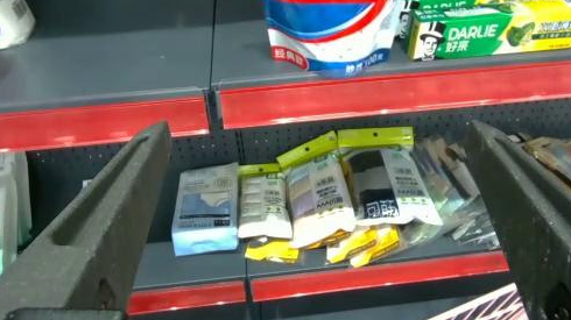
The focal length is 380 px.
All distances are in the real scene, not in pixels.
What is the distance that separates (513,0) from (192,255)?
2.057 feet

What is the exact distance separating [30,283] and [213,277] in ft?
2.124

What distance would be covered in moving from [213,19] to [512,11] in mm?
346

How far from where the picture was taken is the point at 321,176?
74.2cm

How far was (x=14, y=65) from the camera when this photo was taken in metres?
0.424

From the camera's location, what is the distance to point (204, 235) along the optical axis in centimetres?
70.5

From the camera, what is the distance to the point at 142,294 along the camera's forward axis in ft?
2.236

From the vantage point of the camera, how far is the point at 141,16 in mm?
506

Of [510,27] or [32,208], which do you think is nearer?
[510,27]

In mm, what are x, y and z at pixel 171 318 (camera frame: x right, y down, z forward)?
(-261, 363, 890)

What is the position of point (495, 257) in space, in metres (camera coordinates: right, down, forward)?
(0.406, 0.189, 0.750)

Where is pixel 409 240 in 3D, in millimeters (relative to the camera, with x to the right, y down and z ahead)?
(216, 141, 680)

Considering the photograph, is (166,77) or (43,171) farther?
(43,171)

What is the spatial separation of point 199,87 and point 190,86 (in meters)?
0.010

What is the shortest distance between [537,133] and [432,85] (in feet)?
2.338

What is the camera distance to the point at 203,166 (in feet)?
2.691

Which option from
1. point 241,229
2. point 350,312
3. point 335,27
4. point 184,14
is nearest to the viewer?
point 335,27

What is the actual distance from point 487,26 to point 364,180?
0.384 metres

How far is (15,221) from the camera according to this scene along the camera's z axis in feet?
2.324

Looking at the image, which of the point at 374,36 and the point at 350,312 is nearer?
the point at 374,36

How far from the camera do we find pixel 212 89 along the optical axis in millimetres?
374

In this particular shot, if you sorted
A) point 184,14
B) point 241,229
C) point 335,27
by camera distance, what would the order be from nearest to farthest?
point 335,27 → point 184,14 → point 241,229

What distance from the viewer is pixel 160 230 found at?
30.19 inches
